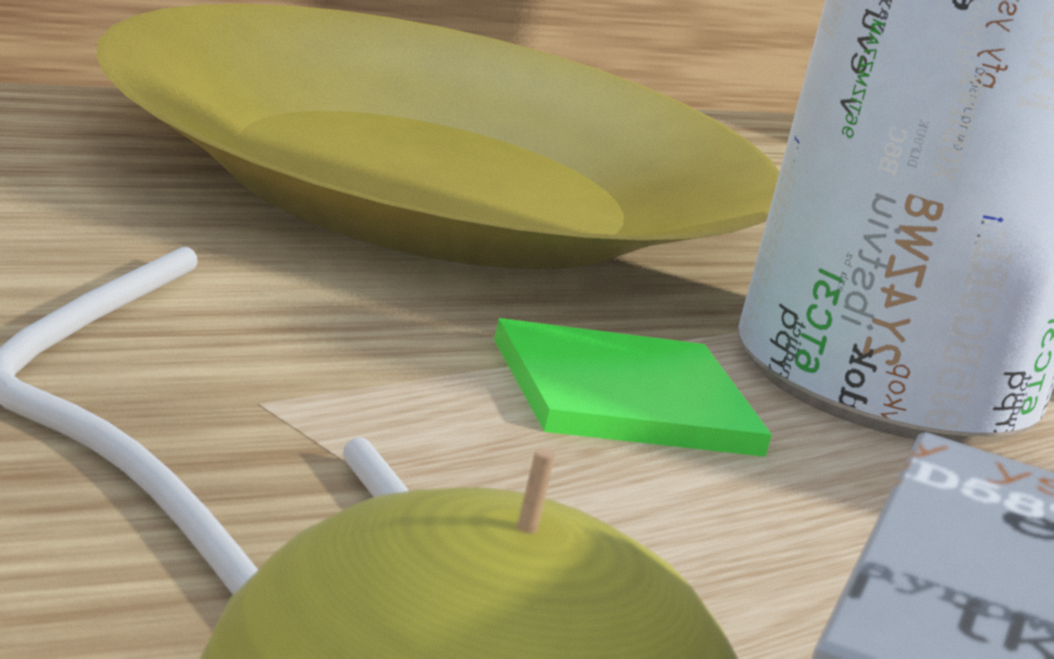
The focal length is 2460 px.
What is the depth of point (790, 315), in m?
0.55
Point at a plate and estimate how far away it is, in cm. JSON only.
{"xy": [437, 135], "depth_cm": 68.3}
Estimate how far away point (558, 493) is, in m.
0.48
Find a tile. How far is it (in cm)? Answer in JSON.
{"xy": [629, 388], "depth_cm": 52.6}
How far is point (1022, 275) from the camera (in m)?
0.54
